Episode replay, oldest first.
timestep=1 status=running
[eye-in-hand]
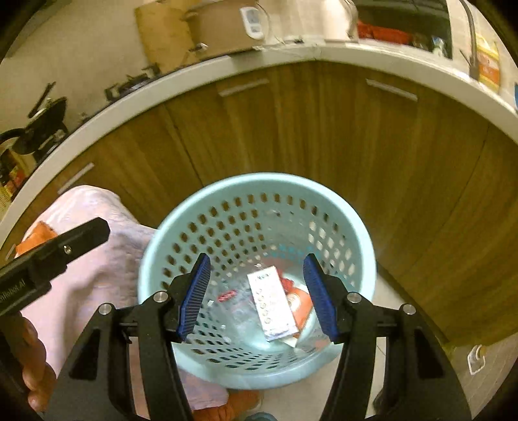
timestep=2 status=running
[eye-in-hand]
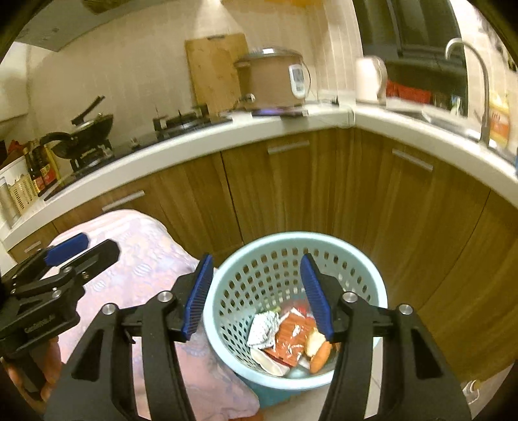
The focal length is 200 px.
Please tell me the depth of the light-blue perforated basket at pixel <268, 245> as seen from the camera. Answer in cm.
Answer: 36.3 centimetres
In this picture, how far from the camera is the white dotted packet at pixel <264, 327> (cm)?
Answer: 36.4 centimetres
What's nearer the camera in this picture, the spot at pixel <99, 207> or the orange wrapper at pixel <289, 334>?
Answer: the orange wrapper at pixel <289, 334>
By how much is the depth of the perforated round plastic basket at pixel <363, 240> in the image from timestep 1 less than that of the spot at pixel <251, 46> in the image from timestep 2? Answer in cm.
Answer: 62.2 centimetres
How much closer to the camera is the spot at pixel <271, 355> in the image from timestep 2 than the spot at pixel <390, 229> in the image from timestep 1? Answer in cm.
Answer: 24.8 centimetres
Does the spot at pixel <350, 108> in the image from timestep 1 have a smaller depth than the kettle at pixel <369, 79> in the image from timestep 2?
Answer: yes
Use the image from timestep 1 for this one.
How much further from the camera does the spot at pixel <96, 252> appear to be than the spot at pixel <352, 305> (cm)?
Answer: 10.9 centimetres
